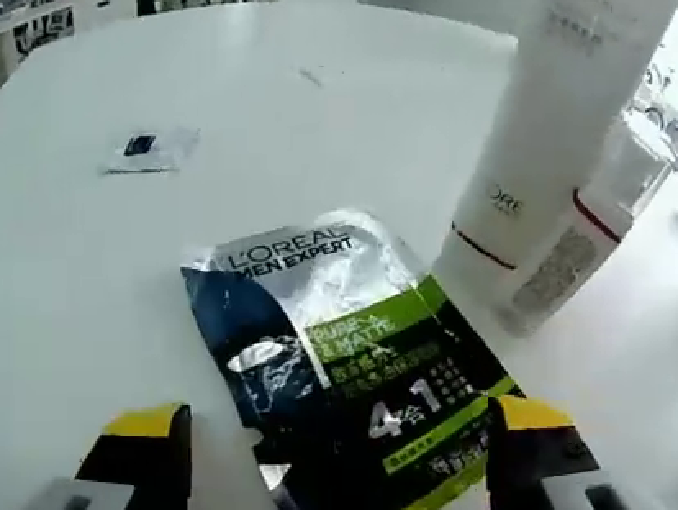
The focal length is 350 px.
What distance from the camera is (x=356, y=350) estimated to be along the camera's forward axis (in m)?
0.146

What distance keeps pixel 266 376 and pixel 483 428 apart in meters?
0.097

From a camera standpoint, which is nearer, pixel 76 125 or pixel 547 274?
pixel 547 274

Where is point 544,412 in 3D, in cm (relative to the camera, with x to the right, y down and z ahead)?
(5.9, 4.6, 8.0)

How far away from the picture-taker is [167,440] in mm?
76

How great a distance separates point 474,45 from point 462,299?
31.26 inches

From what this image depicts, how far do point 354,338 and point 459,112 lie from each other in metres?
0.307

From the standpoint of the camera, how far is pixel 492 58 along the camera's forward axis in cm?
62.7

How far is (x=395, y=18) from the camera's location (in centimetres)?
72.5

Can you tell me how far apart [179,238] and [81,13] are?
2033mm

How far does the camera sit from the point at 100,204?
0.182 m

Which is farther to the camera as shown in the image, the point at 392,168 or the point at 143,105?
the point at 143,105

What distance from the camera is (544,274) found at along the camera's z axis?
5.20 inches

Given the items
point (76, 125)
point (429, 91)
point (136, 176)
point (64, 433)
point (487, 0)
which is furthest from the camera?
point (487, 0)

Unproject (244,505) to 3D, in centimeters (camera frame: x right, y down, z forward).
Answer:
(-3.4, 9.3, 10.0)

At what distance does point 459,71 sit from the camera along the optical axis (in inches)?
18.72

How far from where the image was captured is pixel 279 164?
0.230 meters

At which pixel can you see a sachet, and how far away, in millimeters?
(343, 382), 135 millimeters
